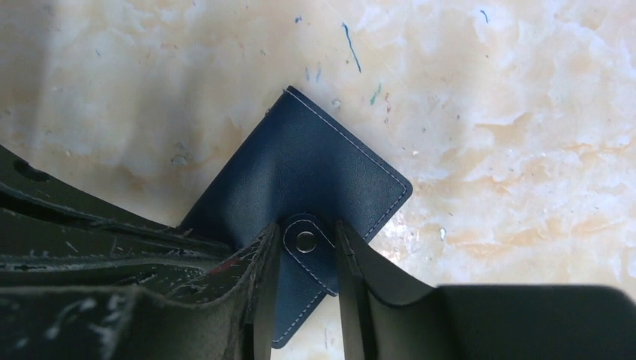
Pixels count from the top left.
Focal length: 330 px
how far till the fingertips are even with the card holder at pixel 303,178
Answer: 0.019 meters
